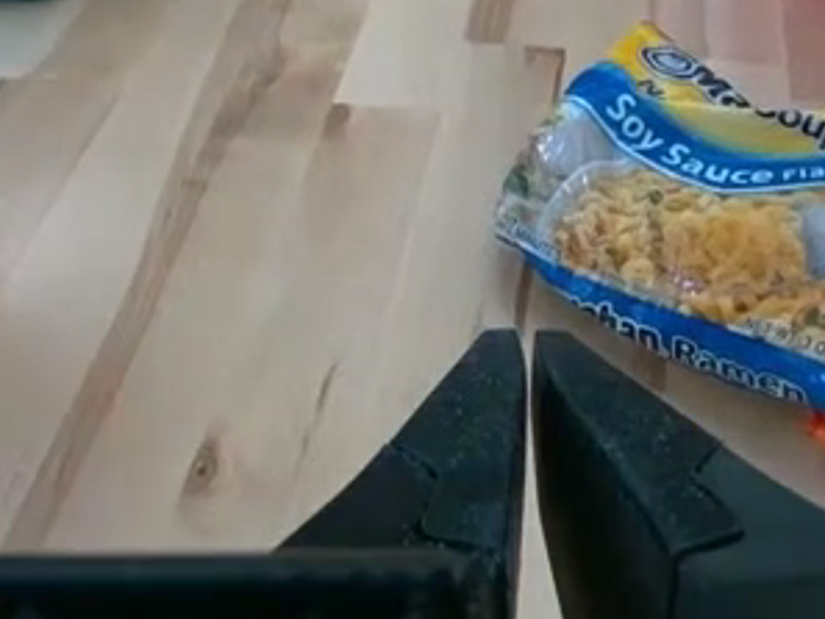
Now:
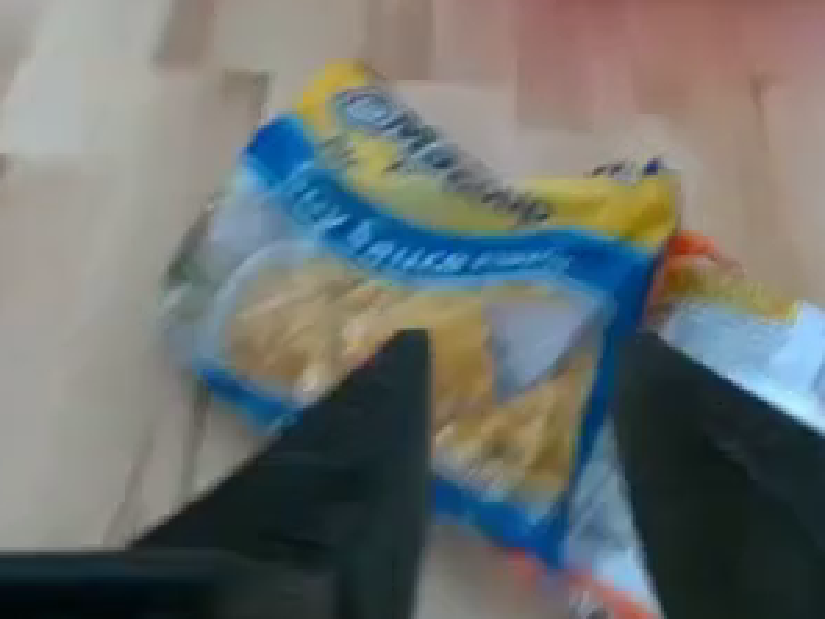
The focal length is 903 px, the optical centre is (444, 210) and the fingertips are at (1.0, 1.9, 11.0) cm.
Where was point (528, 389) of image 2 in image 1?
out of view
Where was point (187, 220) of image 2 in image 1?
[514, 148]
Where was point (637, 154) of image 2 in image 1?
out of view
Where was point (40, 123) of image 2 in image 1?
[375, 82]
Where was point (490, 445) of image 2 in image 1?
[805, 316]
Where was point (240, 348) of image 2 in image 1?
[567, 244]
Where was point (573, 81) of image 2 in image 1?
out of view
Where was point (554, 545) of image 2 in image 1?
out of view
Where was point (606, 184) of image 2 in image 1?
out of view
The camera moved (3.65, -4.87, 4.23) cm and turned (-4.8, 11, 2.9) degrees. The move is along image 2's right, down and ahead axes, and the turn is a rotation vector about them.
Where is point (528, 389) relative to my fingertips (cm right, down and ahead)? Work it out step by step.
Same point in image 1: out of view, so can't triangulate
Estimated depth: about 20.5 cm
Right of the camera = (x - centre x) * depth / focal length = (528 - 444) * 20.5 / 903 = 1.9 cm
Down from the camera = (y - centre y) * depth / focal length = (389 - 210) * 20.5 / 903 = 4.1 cm
Offset = (right, down, depth) - fingertips = (1.9, 4.1, 20.5) - (1.0, 1.9, 11.0) = (0.9, 2.2, 9.5) cm
Between the fingers? no
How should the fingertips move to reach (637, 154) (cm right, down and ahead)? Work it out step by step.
Same point in image 1: out of view, so can't triangulate
Estimated depth: about 30.9 cm
Right of the camera = (x - centre x) * depth / focal length = (637 - 444) * 30.9 / 903 = 6.6 cm
Down from the camera = (y - centre y) * depth / focal length = (154 - 210) * 30.9 / 903 = -1.9 cm
Offset = (right, down, depth) - fingertips = (6.6, -1.9, 30.9) - (1.0, 1.9, 11.0) = (5.6, -3.8, 19.9) cm
Between the fingers? no
